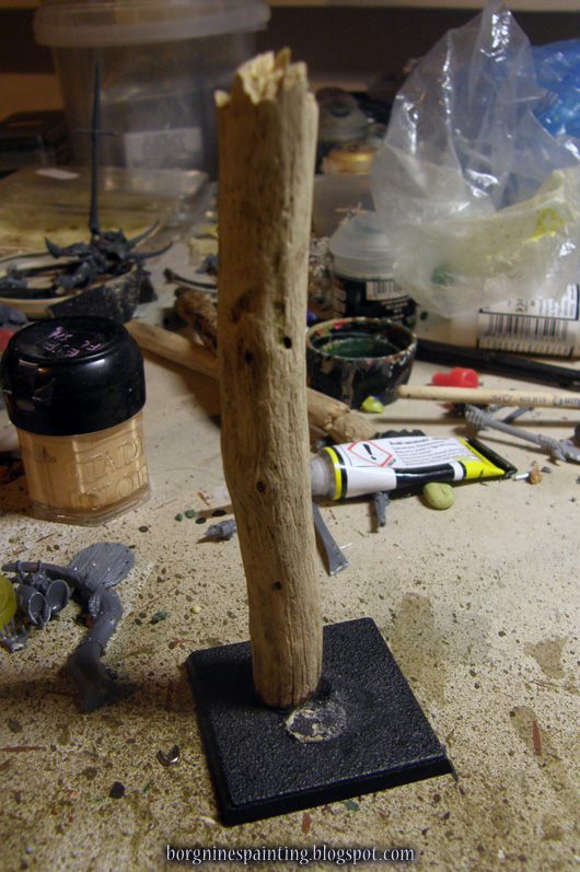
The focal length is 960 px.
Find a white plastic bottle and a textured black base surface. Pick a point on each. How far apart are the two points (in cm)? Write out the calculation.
White plastic bottle: at (366, 274), depth ~ 36.4 cm
Textured black base surface: at (322, 765), depth ~ 21.7 cm
Difference in the image plane ~ 13.7 cm
Depth difference = 36.4 - 21.7 = 14.7 cm
Straight-line distance = sqrt(difference in the image plane**2 + depth difference**2) = sqrt(13.7**2 + 14.7**2) = 20.1 cm
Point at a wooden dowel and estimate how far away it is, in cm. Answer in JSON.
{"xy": [270, 362], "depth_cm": 19.4}
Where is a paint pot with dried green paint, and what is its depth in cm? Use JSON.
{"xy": [359, 359], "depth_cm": 33.1}
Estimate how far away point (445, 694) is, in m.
0.236
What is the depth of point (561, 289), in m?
0.352
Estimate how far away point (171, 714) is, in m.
0.231
